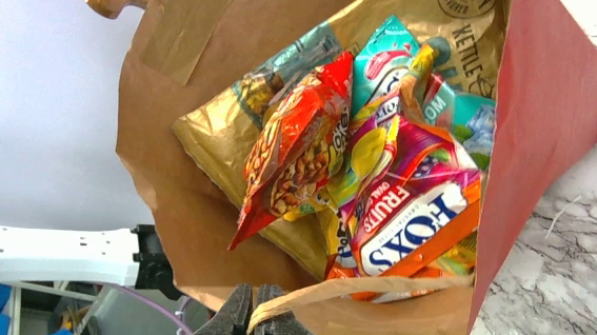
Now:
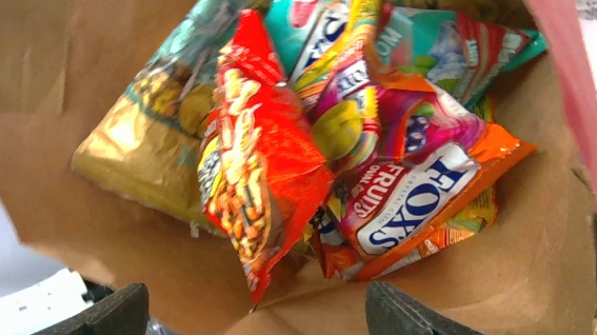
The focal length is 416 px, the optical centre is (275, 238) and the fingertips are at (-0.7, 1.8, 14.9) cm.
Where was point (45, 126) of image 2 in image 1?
[170, 89]
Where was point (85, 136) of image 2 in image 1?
[193, 109]
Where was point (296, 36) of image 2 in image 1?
[367, 86]
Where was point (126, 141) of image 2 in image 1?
[218, 122]
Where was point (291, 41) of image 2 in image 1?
[363, 89]
